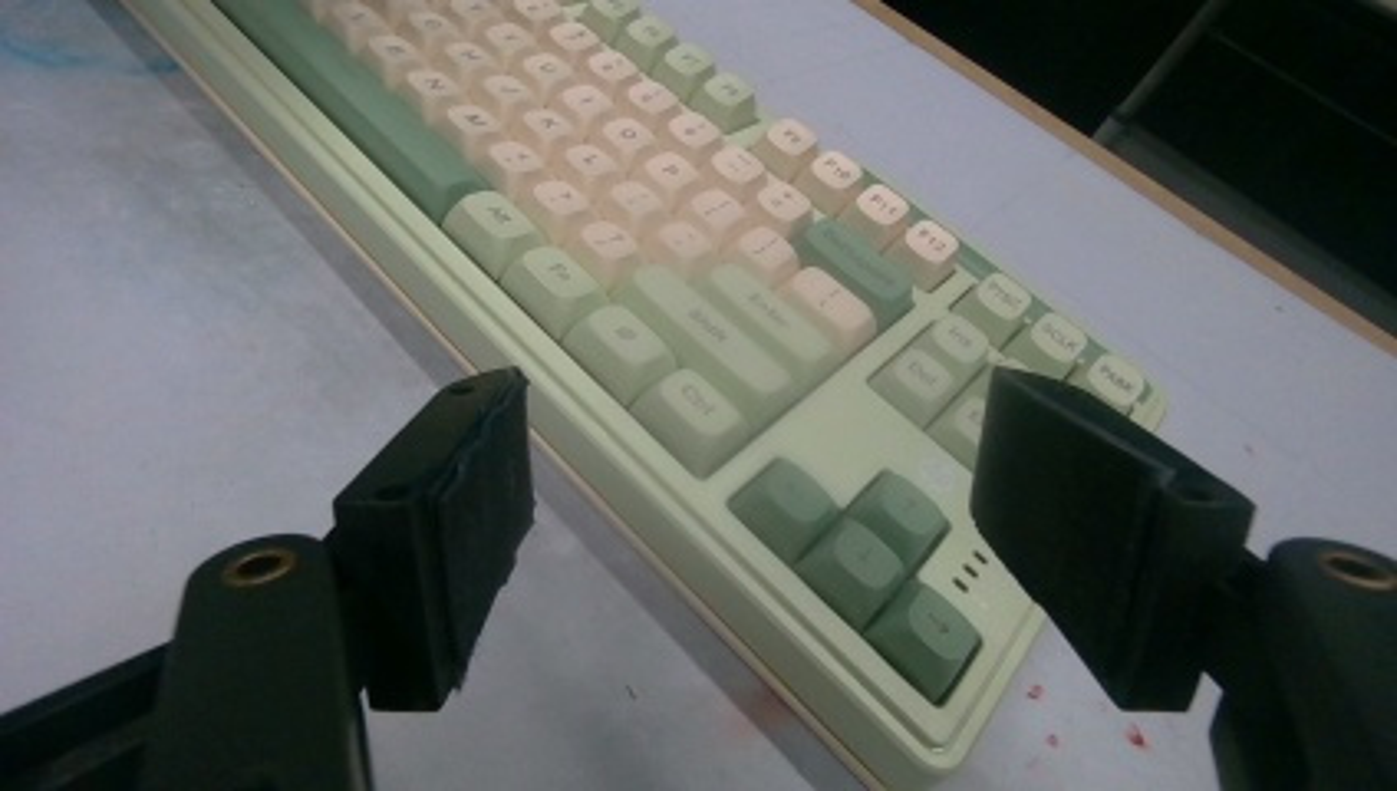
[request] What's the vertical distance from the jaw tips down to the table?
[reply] The fingertips are 6.2 centimeters off the table.
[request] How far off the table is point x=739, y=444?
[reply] Relative to the table, the height of point x=739, y=444 is 2.5 centimeters.
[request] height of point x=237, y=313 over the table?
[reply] Measured up from the table, point x=237, y=313 is at 0.0 centimeters.
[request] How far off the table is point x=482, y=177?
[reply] Measured up from the table, point x=482, y=177 is at 2.5 centimeters.
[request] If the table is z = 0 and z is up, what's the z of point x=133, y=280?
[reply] Point x=133, y=280 is 0.0 centimeters above the table.
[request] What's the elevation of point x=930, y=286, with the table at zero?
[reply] Measured up from the table, point x=930, y=286 is at 3.1 centimeters.
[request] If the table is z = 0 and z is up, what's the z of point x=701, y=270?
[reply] Point x=701, y=270 is 2.7 centimeters above the table.
